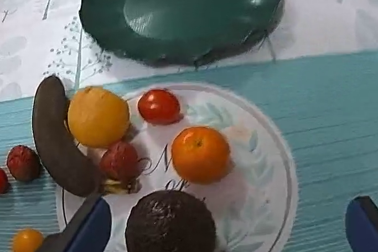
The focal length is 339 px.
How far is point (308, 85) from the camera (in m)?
0.33
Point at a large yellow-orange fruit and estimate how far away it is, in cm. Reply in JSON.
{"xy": [98, 115], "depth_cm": 25.4}
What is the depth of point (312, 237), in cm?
24.1
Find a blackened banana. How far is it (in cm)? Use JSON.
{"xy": [61, 136], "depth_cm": 26.3}
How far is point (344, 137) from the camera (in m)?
0.29
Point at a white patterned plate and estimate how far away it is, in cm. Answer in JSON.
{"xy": [271, 169], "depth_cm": 27.5}
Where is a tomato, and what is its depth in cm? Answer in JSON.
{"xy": [159, 106], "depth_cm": 28.4}
